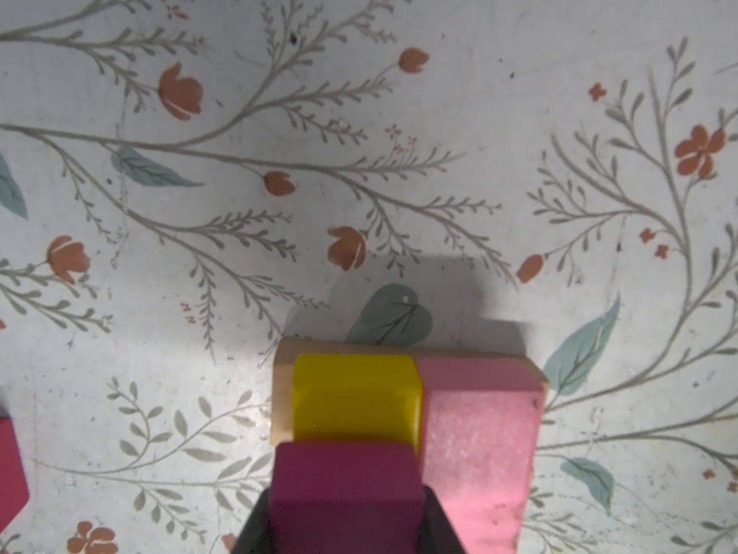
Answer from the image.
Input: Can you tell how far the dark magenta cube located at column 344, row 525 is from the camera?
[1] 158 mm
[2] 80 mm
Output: 2
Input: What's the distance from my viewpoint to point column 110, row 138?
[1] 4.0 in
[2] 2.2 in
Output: 1
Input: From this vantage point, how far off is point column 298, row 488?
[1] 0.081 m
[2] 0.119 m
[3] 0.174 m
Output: 1
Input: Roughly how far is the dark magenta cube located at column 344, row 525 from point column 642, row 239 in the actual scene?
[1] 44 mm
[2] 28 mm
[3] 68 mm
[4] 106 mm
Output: 4
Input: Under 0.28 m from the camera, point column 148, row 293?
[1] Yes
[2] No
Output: 1
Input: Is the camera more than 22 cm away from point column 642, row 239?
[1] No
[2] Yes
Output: 1
